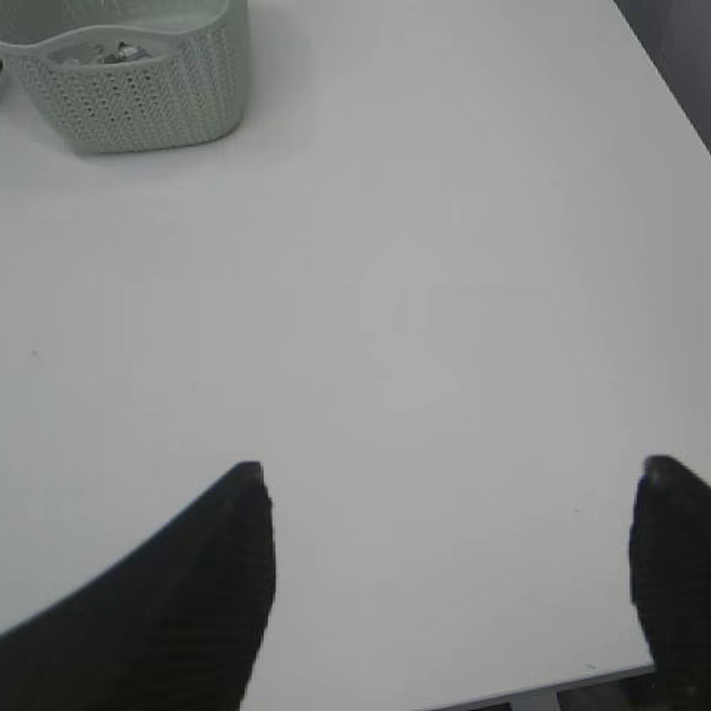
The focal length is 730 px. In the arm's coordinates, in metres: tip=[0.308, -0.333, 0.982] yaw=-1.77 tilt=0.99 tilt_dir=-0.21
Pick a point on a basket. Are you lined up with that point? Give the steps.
Basket: at (178, 95)
Going straight down, the gripper lands at: (435, 667)
Error right in the image ≈ -0.166 m
Error up in the image ≈ 0.341 m
Image right, in the arm's axes = (cos(yaw), sin(yaw)) = (cos(-1.77), sin(-1.77)) = (-0.198, -0.980)
Image up, in the arm's axes = (-sin(yaw), cos(yaw)) = (0.980, -0.198)
Move = error right * image right + error up * image up = -0.166 * (-0.198, -0.980) + 0.341 * (0.980, -0.198) = (0.367, 0.095) m
Target = tip + move = (0.308, -0.333) + (0.367, 0.095) = (0.675, -0.238) m
Distance to move = sqrt(0.367^2 + 0.095^2) = 0.379 m
Lined up (within 0.02 m)? 0.379 >= 0.02, so no
